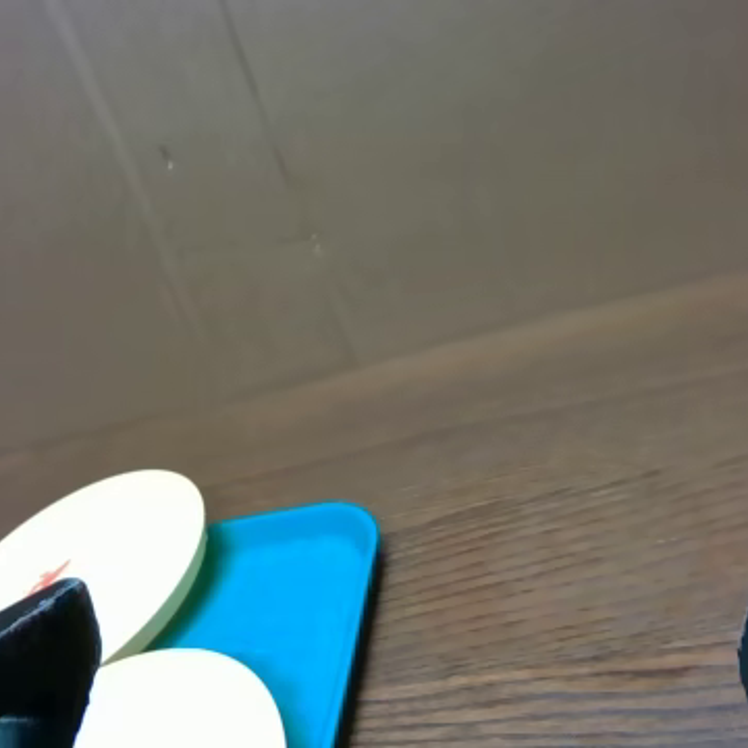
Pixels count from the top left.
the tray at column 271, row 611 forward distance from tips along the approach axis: 21.6 cm
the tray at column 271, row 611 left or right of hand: left
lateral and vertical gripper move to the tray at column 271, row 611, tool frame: 8.3 cm to the left / 21.0 cm down
